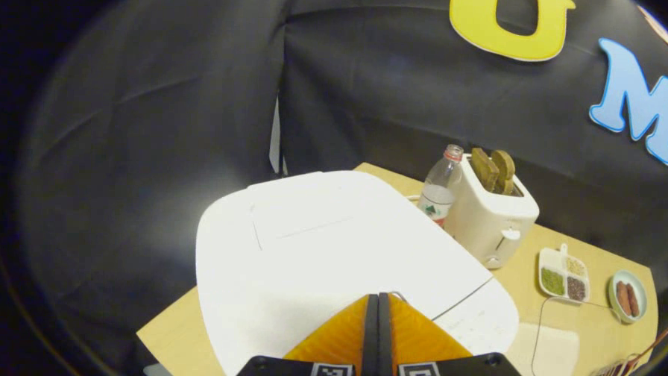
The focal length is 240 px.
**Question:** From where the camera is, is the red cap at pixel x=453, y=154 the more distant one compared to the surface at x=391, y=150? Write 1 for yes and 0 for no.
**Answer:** 0

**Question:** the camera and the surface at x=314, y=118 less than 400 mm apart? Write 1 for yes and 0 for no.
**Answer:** 0

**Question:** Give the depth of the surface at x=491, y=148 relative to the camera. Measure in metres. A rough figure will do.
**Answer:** 0.51

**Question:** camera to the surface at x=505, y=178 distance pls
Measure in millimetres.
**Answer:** 374

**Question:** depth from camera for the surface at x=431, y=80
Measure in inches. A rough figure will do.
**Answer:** 20

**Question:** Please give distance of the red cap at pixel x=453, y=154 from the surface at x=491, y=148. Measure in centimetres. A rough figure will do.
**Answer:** 23

